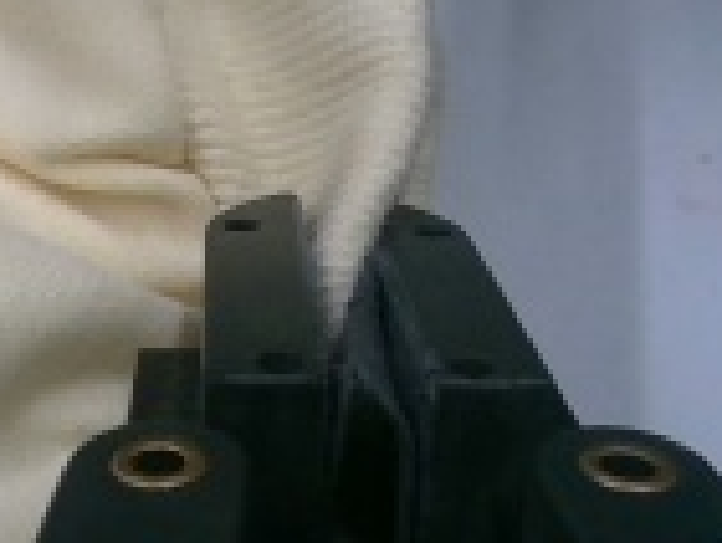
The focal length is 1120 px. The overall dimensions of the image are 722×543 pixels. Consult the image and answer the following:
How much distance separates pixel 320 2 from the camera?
12.0cm

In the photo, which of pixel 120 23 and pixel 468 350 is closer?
pixel 468 350

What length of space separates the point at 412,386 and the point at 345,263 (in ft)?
0.072

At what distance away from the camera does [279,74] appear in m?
0.124

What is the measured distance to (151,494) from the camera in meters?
0.069

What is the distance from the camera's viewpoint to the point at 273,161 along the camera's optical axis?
125 millimetres

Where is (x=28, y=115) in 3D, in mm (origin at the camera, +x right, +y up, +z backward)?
(-38, 18, -125)

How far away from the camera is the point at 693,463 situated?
0.249 ft

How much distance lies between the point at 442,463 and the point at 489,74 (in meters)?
0.102

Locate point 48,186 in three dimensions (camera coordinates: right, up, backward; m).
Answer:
(-0.037, 0.010, -0.128)

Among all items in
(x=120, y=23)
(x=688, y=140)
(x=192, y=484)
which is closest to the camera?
(x=192, y=484)

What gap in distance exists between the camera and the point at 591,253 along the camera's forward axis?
0.152 m

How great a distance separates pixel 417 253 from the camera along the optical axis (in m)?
0.102

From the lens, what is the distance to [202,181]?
13.3 cm

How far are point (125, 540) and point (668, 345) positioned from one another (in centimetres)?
9.5

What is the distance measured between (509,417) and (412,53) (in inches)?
1.88

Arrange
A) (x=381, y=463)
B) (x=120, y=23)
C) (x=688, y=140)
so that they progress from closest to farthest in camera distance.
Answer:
1. (x=381, y=463)
2. (x=120, y=23)
3. (x=688, y=140)

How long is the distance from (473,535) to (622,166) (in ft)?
0.297

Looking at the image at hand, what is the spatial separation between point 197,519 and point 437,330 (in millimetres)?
29

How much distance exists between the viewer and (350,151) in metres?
0.116

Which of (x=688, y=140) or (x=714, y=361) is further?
(x=688, y=140)

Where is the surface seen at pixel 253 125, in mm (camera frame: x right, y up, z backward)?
(-13, 16, -127)
